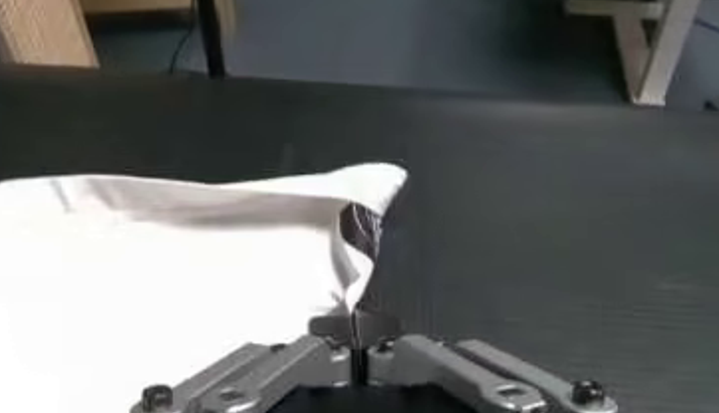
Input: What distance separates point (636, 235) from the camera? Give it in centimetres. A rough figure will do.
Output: approx. 26 centimetres
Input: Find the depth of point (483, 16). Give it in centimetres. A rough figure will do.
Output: approx. 193 centimetres
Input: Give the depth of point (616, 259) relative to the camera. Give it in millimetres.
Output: approx. 247 millimetres
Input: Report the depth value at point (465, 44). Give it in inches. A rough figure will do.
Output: approx. 72 inches
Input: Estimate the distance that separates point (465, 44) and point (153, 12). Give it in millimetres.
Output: approx. 896 millimetres
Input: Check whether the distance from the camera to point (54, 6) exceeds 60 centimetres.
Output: yes
